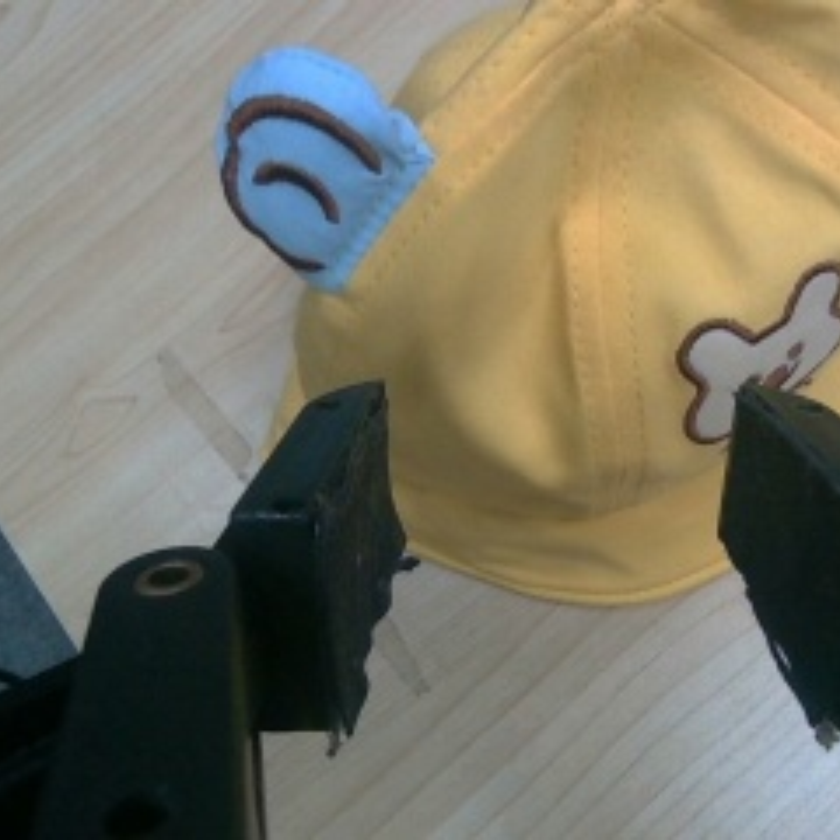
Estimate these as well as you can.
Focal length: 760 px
<question>Look at the hat: is the blue ear to its left or its right in the photo? Return JSON.</question>
<answer>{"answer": "left"}</answer>
<question>width of the blue ear less than 7.9 cm? Return JSON.</question>
<answer>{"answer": true}</answer>
